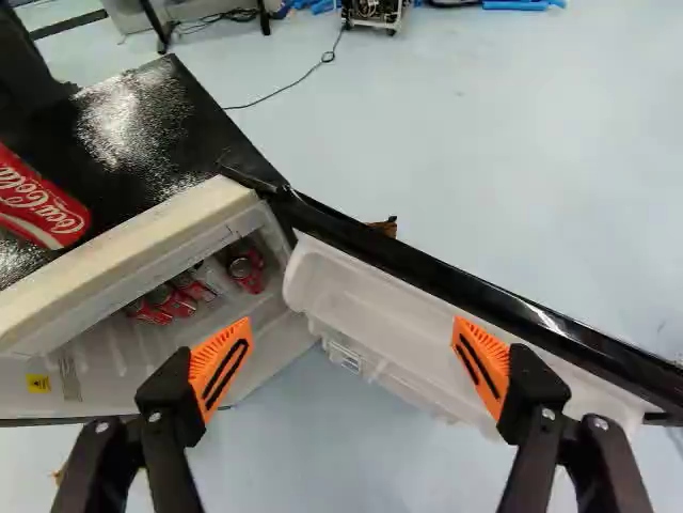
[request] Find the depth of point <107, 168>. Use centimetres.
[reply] Approximately 31.4 centimetres.
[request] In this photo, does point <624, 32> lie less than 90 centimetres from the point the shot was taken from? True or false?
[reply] False.
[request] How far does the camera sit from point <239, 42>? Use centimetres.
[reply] Approximately 216.4 centimetres.
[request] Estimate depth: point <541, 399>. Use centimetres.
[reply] Approximately 11.0 centimetres.
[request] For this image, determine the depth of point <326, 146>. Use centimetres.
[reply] Approximately 152.4 centimetres.
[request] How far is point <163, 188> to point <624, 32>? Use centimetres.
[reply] Approximately 385.7 centimetres.
